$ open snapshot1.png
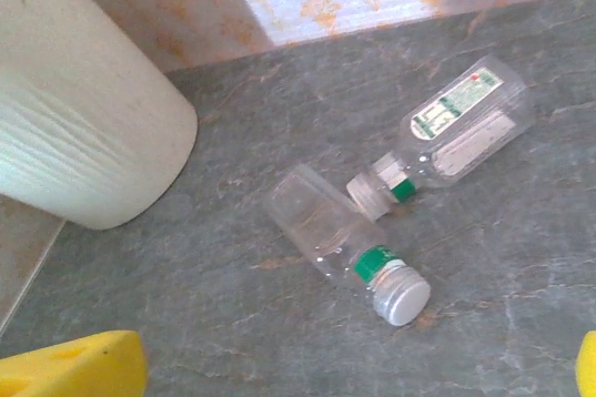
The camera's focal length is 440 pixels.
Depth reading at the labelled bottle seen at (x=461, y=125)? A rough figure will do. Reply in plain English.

Roughly 33 centimeters.

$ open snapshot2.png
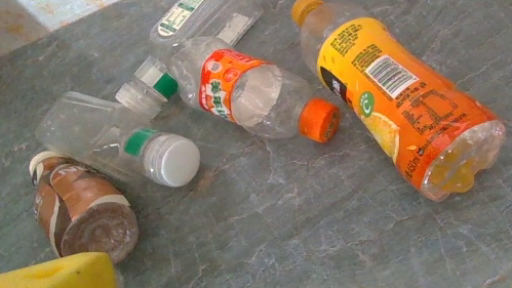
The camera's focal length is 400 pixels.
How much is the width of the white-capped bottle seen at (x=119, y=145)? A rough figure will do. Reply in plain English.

The white-capped bottle seen at (x=119, y=145): about 6 centimeters.

